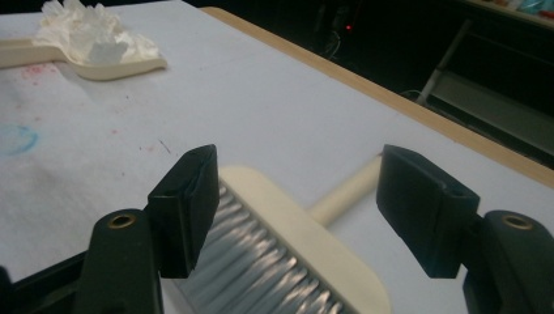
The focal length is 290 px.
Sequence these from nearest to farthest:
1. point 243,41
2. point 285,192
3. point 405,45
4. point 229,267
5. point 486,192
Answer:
point 229,267 → point 285,192 → point 486,192 → point 243,41 → point 405,45

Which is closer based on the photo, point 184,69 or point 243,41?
point 184,69

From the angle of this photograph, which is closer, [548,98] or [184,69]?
[184,69]

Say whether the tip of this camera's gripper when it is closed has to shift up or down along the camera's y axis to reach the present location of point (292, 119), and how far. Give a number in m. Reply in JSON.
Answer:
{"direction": "up", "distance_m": 0.051}

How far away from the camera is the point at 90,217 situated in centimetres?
20.5

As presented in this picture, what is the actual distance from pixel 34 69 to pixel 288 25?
1.456 meters

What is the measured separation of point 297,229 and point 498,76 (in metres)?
1.543

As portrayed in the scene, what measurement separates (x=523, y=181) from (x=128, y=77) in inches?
19.24

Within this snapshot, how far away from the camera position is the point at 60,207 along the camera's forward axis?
0.206m

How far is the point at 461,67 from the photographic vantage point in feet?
4.559

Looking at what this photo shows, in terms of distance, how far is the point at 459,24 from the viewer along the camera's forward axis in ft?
4.387

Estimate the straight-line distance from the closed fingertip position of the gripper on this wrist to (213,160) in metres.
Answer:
0.036

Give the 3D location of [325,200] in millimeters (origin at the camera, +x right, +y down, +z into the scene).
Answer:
(44, 39, 255)

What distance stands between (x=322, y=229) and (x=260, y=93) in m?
0.211

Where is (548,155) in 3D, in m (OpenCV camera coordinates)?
(1.260, -0.008, 1.310)

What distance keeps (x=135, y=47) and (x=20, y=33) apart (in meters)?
0.170

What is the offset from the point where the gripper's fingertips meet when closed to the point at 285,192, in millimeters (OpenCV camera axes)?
(-1, 26, 141)

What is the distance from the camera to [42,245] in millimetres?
185

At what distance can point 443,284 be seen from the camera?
0.215 metres

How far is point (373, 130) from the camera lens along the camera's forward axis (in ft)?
1.167

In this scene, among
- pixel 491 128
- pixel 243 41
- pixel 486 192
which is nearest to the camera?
pixel 486 192

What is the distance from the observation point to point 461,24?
1326 millimetres

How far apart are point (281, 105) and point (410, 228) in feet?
0.968

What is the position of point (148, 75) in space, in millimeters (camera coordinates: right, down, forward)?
(-164, -104, 361)

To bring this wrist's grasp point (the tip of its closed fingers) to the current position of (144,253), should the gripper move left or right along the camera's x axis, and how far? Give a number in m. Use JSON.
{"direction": "left", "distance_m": 0.036}

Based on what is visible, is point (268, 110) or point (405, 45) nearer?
point (268, 110)

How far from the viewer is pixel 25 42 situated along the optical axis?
1.098 ft
